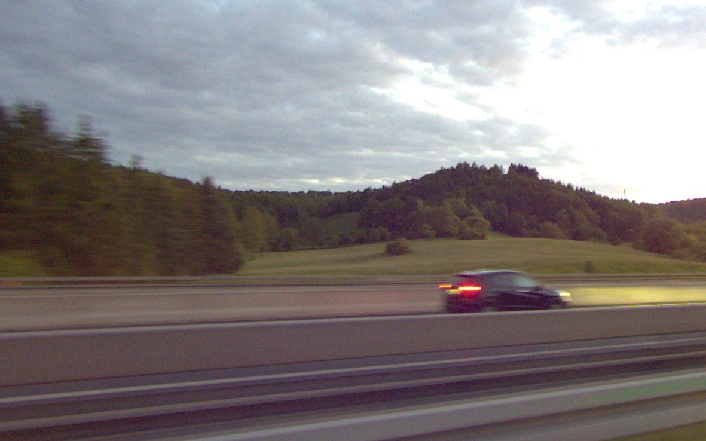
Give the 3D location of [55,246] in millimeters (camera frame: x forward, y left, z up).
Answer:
(67510, 30897, -2822)

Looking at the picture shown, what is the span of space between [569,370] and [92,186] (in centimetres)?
7184

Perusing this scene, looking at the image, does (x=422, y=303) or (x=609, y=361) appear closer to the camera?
(x=609, y=361)

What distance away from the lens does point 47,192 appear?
70109mm

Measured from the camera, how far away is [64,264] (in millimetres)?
66469

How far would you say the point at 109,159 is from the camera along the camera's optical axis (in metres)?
75.7

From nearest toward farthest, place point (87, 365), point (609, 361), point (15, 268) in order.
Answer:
1. point (609, 361)
2. point (87, 365)
3. point (15, 268)

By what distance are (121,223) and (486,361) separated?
74934 mm

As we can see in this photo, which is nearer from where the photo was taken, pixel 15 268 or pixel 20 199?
pixel 15 268

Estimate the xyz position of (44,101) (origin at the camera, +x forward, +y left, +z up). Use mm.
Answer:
(70517, 32901, 12187)

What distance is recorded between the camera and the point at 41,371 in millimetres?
10601

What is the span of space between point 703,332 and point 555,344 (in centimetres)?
141

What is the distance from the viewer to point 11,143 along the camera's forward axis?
70.8 meters

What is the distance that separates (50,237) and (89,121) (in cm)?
1353

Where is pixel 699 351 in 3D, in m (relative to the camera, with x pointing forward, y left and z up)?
(7.96, -5.09, -1.85)

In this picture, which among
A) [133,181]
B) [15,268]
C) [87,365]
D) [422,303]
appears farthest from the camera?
[133,181]

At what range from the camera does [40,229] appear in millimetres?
67208

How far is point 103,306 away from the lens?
17.0m

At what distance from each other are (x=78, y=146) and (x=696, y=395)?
2972 inches

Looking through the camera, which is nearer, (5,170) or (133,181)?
(5,170)

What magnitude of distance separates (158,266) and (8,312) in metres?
66.6

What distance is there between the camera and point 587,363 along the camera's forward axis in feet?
22.4

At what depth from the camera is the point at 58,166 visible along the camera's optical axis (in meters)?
70.3
